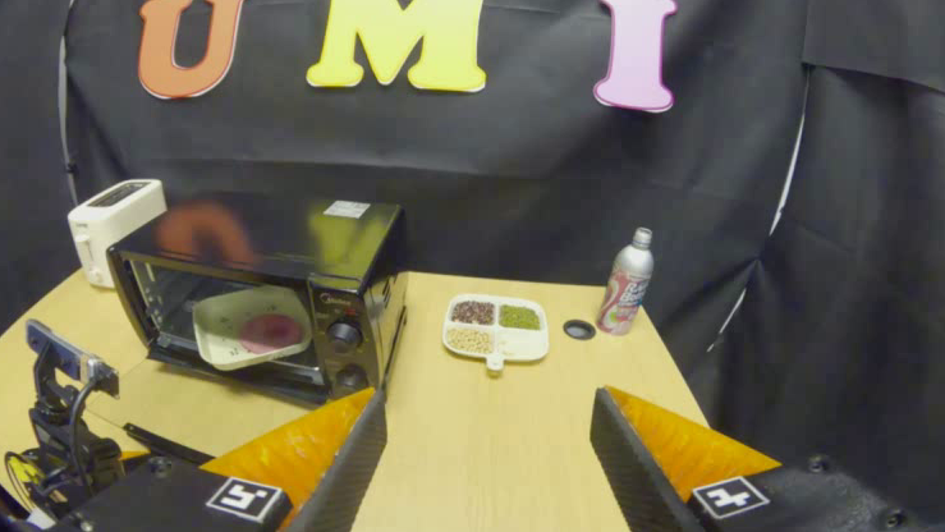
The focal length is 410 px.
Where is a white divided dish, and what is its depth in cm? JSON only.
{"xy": [498, 343], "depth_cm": 57.3}
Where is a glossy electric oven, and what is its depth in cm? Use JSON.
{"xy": [258, 276], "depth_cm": 35.2}
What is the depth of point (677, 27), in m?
0.633
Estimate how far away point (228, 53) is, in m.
0.630
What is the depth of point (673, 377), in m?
0.531
